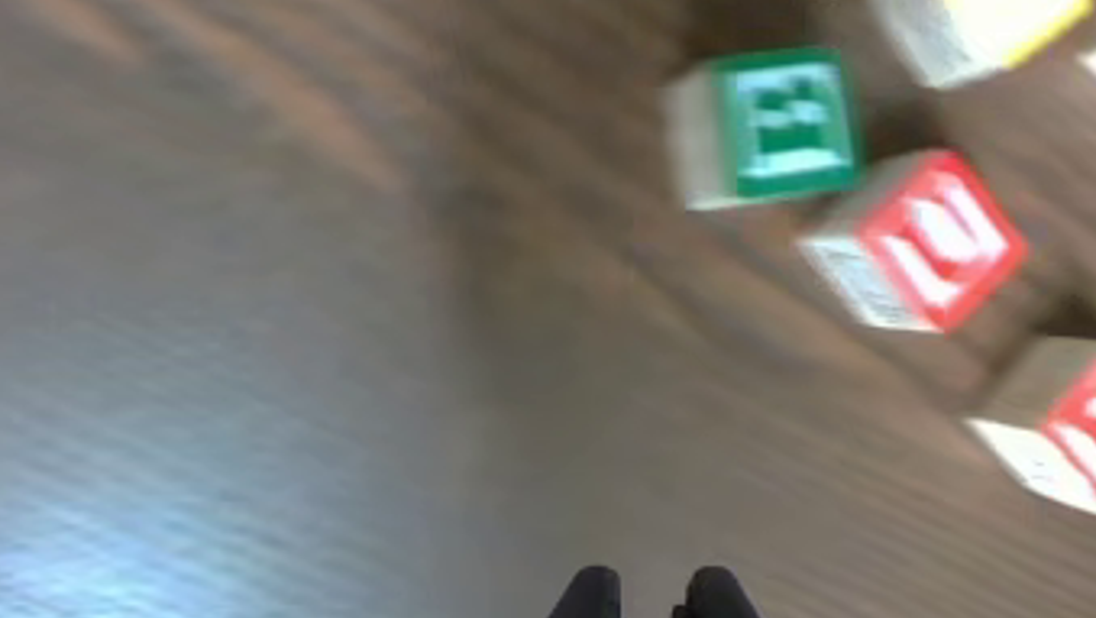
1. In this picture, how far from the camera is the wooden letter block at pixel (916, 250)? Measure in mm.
Maybe 231 millimetres.
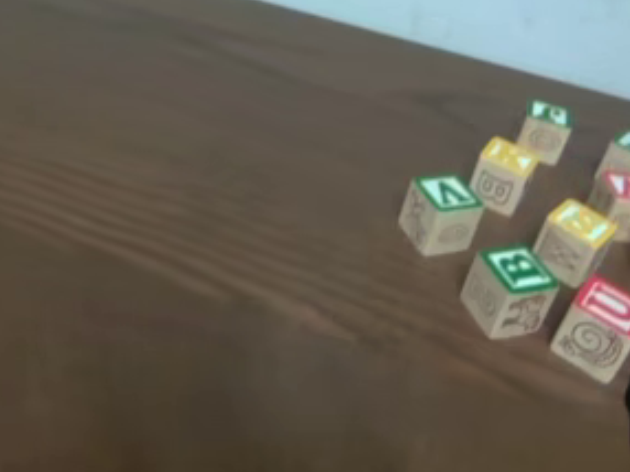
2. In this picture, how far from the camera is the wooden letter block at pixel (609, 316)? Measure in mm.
Maybe 320 millimetres.
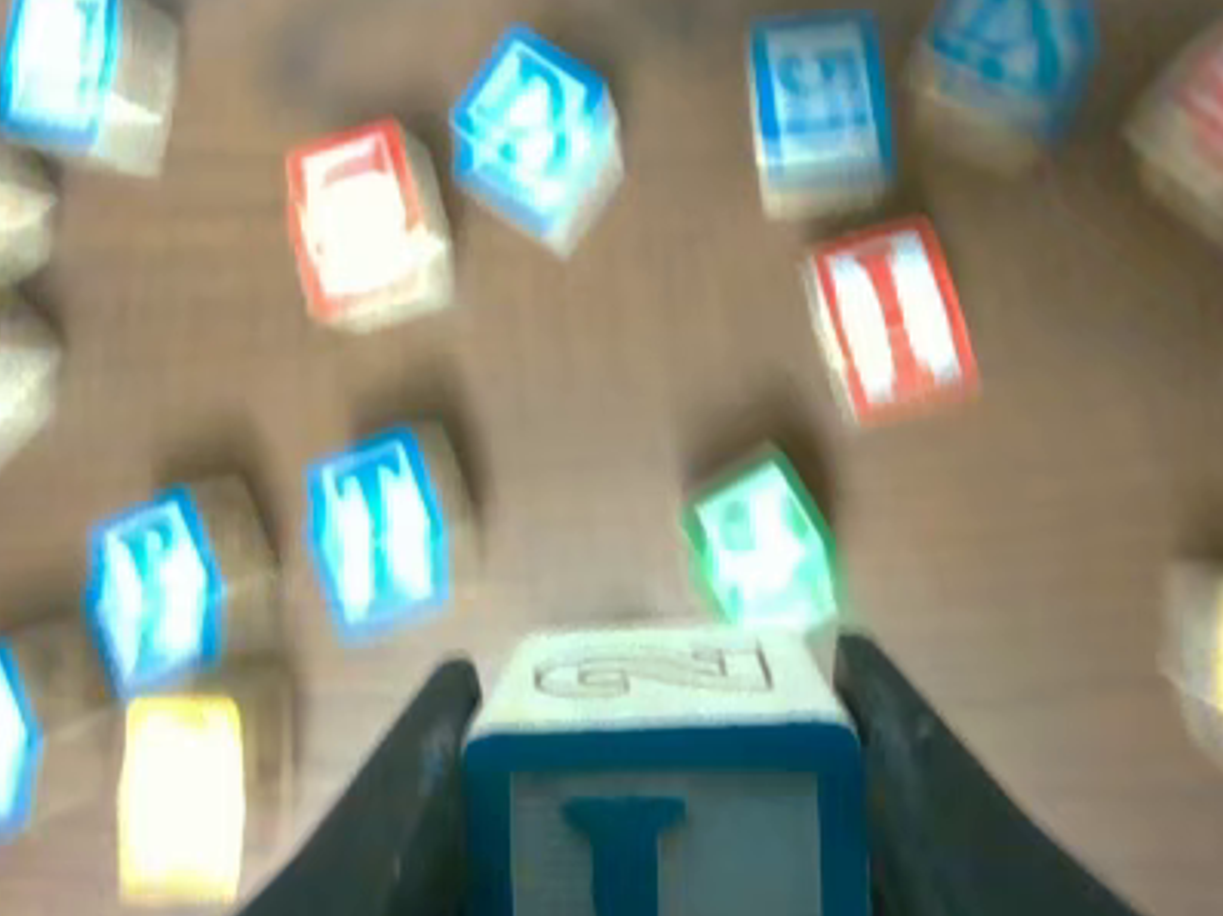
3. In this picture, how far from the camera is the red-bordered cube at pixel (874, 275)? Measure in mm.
Maybe 236 millimetres.
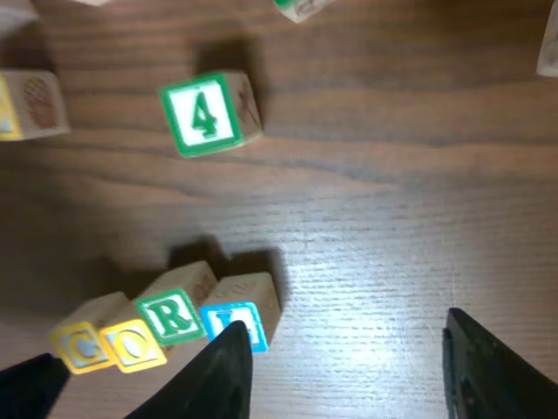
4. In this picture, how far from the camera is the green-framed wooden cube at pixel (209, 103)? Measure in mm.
Maybe 155 millimetres.
